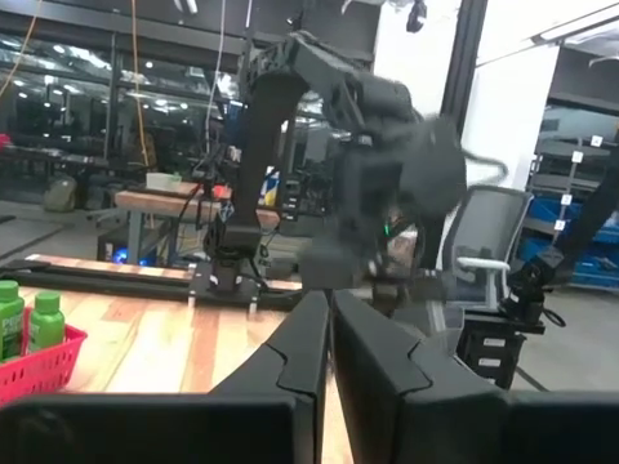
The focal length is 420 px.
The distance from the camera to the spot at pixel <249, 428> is 0.03 meters.
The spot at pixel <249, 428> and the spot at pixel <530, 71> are 4.27 meters apart.
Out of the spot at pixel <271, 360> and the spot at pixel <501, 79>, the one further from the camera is the spot at pixel <501, 79>.
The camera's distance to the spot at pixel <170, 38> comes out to 3.66 meters.
